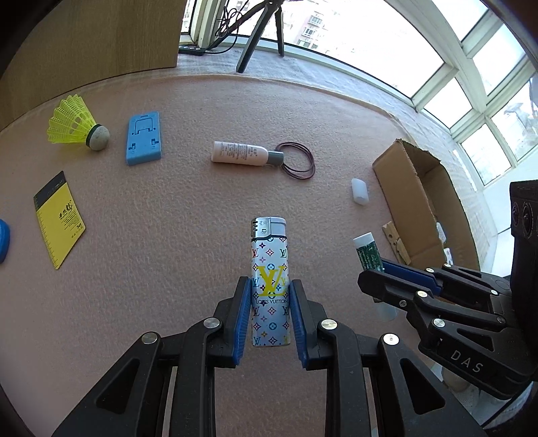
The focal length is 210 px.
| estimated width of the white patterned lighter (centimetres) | 2.1 |
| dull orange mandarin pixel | No dull orange mandarin visible. |
